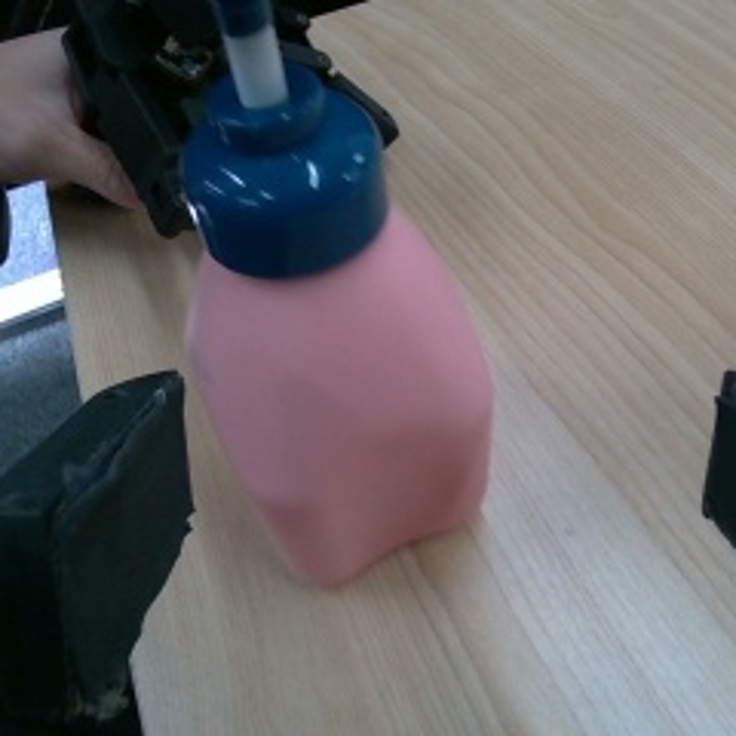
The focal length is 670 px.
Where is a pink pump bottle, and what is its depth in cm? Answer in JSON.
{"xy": [341, 378], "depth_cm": 13.4}
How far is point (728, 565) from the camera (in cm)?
19.3
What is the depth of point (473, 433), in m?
0.161
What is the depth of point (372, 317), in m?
0.130
